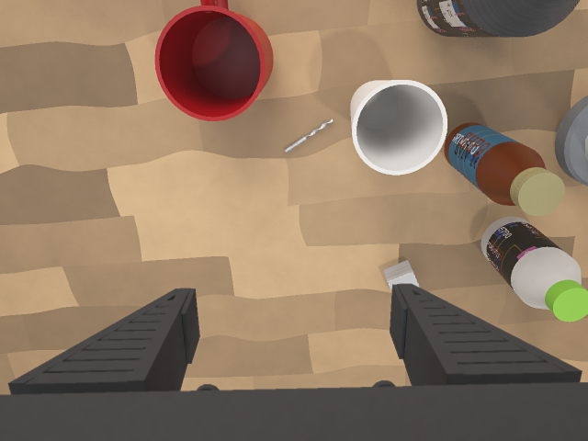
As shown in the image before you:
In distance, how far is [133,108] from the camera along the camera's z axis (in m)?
0.431

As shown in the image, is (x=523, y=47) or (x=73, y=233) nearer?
(x=523, y=47)

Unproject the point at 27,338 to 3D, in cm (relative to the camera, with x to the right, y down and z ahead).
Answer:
(-29.8, 13.2, 52.5)

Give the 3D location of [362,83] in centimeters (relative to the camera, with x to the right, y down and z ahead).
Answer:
(6.1, -12.3, 42.0)

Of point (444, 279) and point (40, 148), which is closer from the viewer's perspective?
point (40, 148)

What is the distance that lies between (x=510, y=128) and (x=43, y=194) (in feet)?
1.478

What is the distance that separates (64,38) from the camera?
410 mm

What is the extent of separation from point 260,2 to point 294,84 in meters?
0.073

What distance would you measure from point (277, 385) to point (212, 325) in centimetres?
10.7

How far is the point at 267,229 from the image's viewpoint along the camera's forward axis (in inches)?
18.62

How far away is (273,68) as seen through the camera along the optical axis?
0.417 meters

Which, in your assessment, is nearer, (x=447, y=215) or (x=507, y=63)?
(x=507, y=63)

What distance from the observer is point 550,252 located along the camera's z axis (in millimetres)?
388

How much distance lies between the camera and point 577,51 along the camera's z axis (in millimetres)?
409

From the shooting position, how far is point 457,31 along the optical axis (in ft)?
1.130

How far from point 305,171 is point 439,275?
179mm

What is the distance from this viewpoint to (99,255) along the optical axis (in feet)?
1.595
